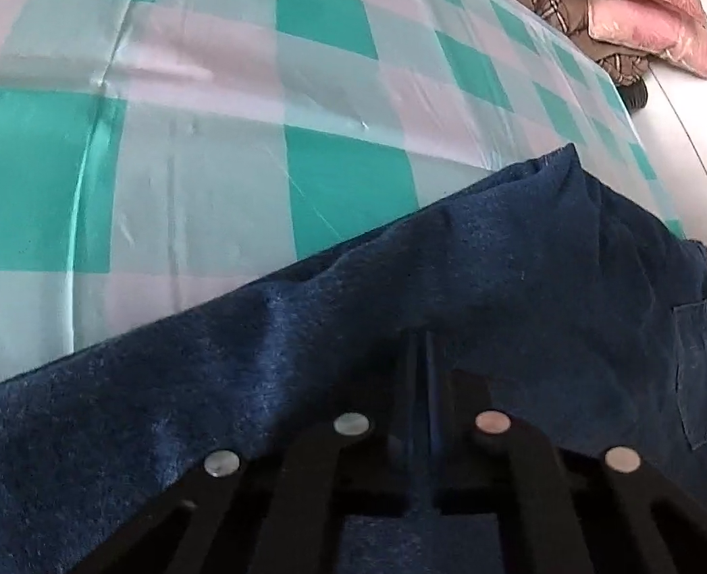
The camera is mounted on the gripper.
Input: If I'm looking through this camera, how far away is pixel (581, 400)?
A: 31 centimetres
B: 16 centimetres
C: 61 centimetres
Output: B
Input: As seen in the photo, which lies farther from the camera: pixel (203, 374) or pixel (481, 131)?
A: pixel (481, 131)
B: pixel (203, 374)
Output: A
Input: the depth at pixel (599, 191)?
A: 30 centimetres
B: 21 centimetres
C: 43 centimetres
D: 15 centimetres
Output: B
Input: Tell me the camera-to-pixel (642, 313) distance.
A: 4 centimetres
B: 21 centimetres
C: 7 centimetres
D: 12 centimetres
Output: B
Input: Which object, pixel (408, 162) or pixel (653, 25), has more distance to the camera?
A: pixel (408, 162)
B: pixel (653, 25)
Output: B
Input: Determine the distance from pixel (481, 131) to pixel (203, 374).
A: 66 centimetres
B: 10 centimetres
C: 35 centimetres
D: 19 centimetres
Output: D
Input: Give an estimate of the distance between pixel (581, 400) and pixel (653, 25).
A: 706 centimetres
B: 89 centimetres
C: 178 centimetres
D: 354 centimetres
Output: B
